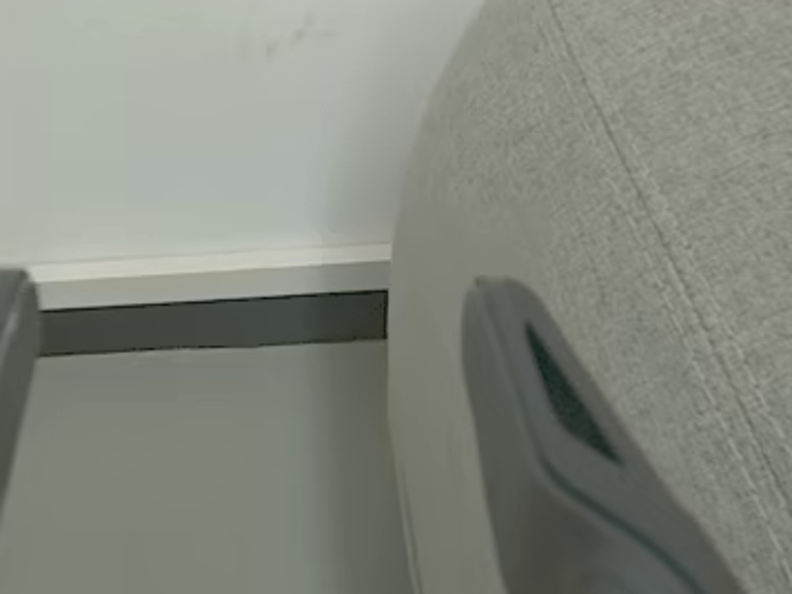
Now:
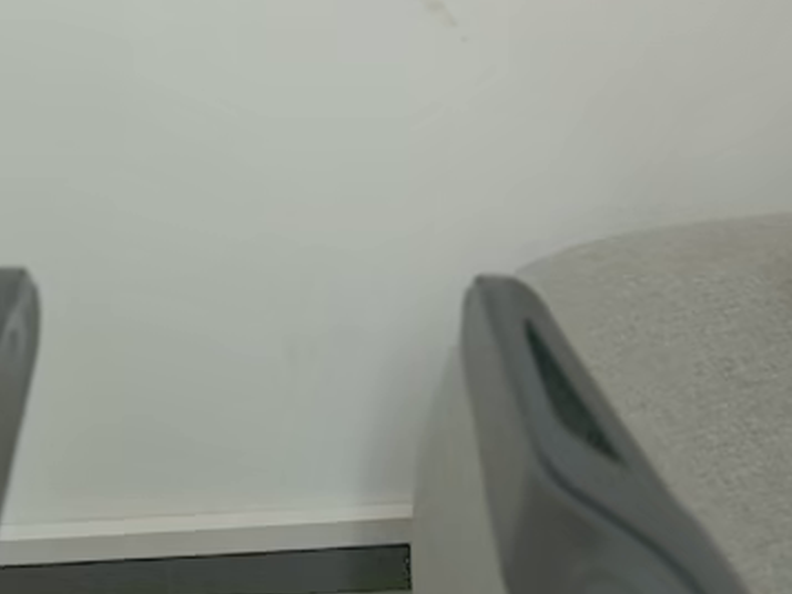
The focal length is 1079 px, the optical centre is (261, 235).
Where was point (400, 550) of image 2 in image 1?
[377, 298]
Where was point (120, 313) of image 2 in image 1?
[16, 9]
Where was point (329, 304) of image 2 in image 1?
out of view
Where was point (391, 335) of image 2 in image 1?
[369, 39]
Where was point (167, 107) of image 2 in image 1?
out of view
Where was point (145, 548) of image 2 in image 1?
[68, 298]
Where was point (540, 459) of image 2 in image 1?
on the gripper
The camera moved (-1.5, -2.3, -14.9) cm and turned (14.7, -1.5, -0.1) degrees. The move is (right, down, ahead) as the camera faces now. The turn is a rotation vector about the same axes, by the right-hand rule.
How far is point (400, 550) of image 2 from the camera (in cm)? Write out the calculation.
In image 1: (377, 298)
Lens distortion: small
With the camera's turn undone = (377, 298) rotated by (-14.7, 1.5, 0.1) degrees = (412, 587)
Shift in y = 587 - 550 = 37 px
Pixels from centre = 587 - 235 = 352 px
Depth = (focal length * move down - pixels from centre * move ahead) / shift = (1079 * (-2.3) - 352 * (-14.9)) / 37 = (-2481.7 - (-5244.8)) / 37 = 2763.1 / 37 = 74.7 cm
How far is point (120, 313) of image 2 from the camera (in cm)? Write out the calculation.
In image 1: (16, 9)
Lens distortion: small
With the camera's turn undone = (16, 9) rotated by (-14.7, 1.5, 0.1) degrees = (50, 289)
Shift in x = 50 - 120 = -70 px
Pixels from centre = 50 - 261 = -211 px
Depth = (focal length * move right - pixels from centre * move ahead) / shift = (1079 * (-1.5) - (-211) * (-14.9)) / (-70) = (-1618.5 - 3143.9) / (-70) = -4762.4 / (-70) = 68.0 cm
